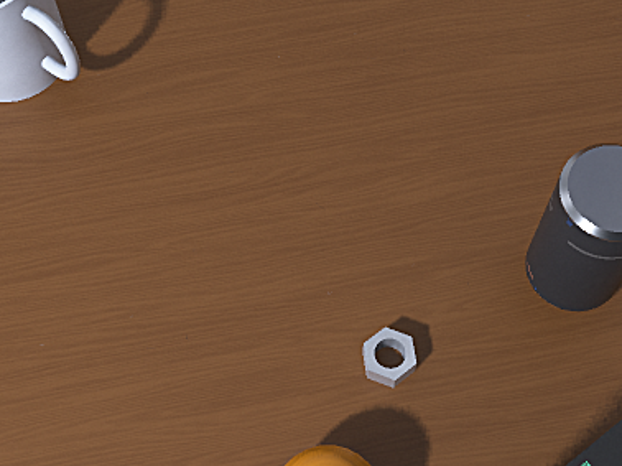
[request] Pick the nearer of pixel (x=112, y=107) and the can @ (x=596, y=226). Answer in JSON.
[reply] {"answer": "can @ (x=596, y=226)"}
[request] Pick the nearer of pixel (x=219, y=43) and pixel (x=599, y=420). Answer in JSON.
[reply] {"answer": "pixel (x=599, y=420)"}
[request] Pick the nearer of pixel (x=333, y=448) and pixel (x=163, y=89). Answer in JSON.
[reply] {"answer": "pixel (x=333, y=448)"}
